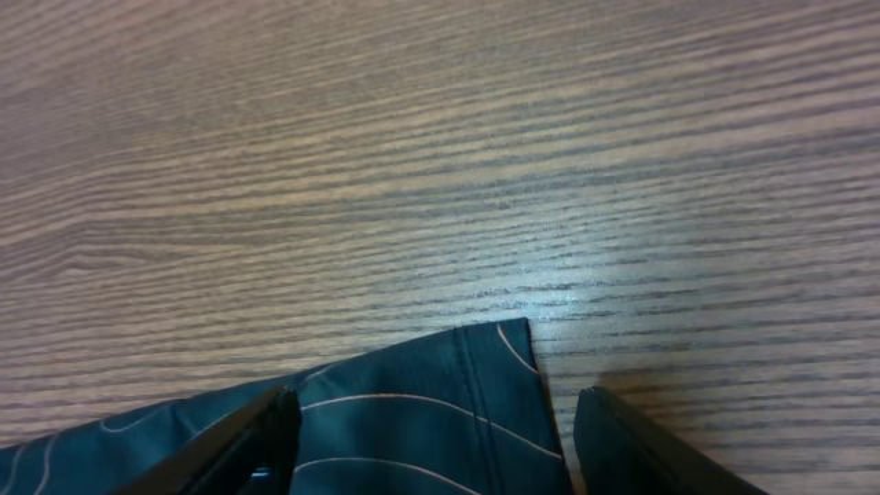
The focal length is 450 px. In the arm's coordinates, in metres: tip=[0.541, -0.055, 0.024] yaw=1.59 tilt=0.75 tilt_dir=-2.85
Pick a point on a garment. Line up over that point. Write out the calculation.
Garment: at (429, 418)
Going straight down, the gripper lands at: (463, 401)
Error right in the picture ≈ -0.010 m
Error up in the picture ≈ -0.005 m
Picture right, in the arm's axes = (cos(yaw), sin(yaw)) = (cos(1.59), sin(1.59)) = (-0.019, 1.000)
Picture up, in the arm's axes = (-sin(yaw), cos(yaw)) = (-1.000, -0.019)
Move = error right · picture right + error up · picture up = -0.010 · (-0.019, 1.000) + (-0.005) · (-1.000, -0.019) = (0.005, -0.010) m
Goal = tip + move = (0.541, -0.055) + (0.005, -0.010) = (0.546, -0.065) m
Length of the move = √(0.005² + (-0.010)²) = 0.011 m
Lined up to begin with (within 0.02 m)? 0.011 < 0.02, so yes
